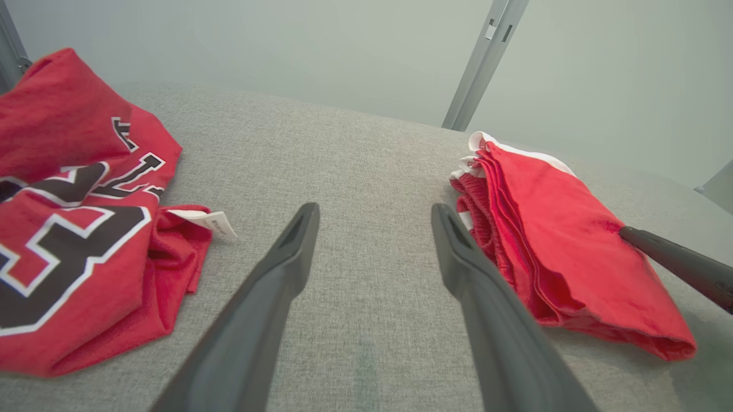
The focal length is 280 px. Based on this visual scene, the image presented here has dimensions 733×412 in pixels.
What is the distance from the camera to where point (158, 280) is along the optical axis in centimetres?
14.5

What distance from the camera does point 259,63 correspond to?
608 millimetres

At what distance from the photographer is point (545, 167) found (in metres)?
0.251

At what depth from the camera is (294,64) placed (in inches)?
24.22

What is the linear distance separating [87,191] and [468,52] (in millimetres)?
691

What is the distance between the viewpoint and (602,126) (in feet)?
2.495

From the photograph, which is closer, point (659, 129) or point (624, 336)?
point (624, 336)

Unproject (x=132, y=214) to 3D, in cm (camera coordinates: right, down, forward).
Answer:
(-11.6, 0.9, 13.4)

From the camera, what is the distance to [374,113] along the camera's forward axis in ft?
2.291

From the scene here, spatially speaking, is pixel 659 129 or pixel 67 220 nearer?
pixel 67 220

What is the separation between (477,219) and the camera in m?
0.228

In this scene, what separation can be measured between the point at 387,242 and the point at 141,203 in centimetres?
15.4

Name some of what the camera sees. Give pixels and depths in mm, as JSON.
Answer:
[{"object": "folded garment", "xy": [550, 240], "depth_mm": 199}]

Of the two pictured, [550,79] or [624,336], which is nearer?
[624,336]

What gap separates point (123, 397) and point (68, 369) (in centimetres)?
2.6

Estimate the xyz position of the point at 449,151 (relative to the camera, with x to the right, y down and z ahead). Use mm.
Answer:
(104, -56, 349)

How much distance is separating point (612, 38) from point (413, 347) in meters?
0.842

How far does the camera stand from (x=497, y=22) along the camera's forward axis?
0.590 m
